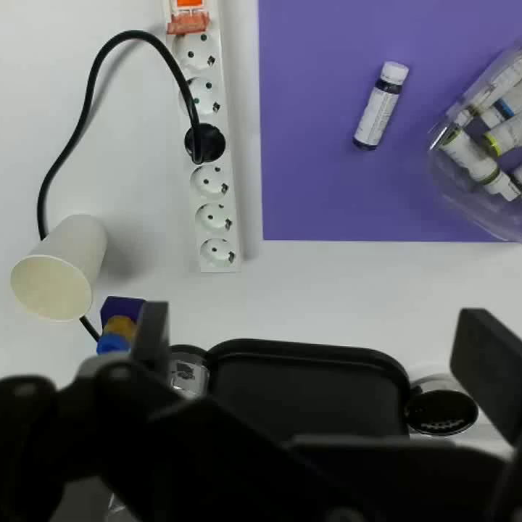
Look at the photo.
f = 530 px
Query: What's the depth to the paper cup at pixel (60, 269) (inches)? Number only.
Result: 21.3
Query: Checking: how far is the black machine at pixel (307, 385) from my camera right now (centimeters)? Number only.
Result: 66.5
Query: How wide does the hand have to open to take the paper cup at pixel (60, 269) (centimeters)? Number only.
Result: 7.4
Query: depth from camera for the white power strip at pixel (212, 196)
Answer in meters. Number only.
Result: 0.548
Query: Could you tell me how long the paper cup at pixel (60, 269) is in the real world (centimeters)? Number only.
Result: 12.0
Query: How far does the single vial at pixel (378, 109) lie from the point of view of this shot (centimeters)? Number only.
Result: 48.5
